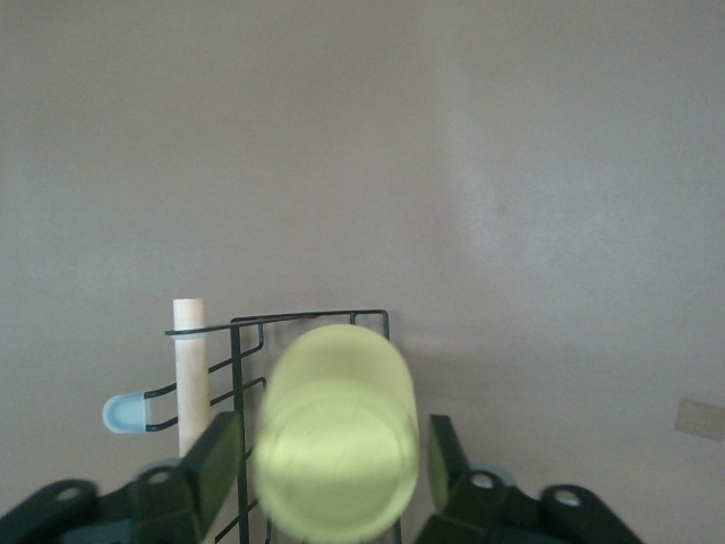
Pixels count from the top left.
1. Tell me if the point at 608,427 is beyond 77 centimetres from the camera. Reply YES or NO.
NO
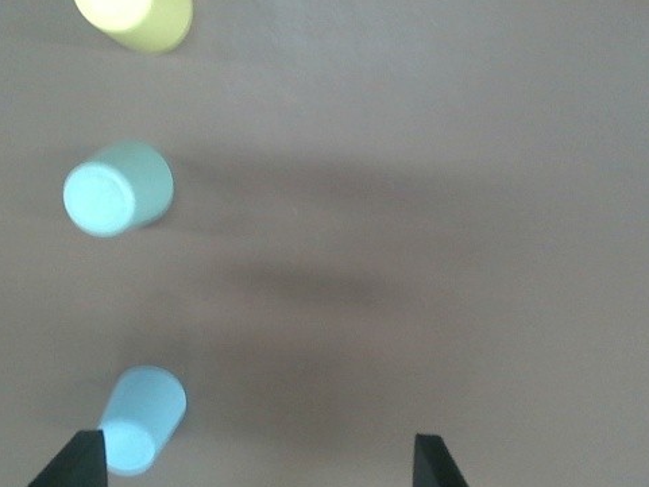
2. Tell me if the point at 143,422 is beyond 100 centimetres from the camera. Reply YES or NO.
NO
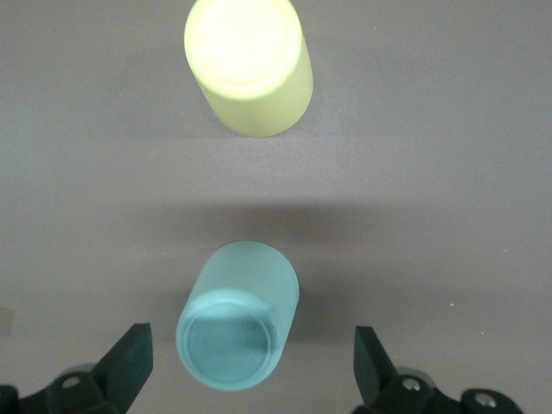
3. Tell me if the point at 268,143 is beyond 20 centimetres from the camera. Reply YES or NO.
YES
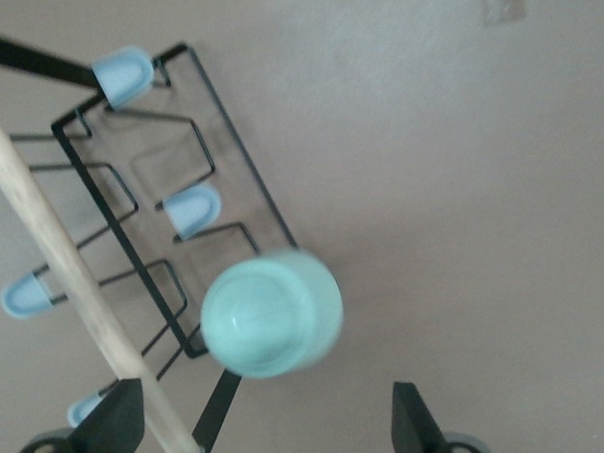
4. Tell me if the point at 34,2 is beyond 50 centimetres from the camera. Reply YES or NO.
NO
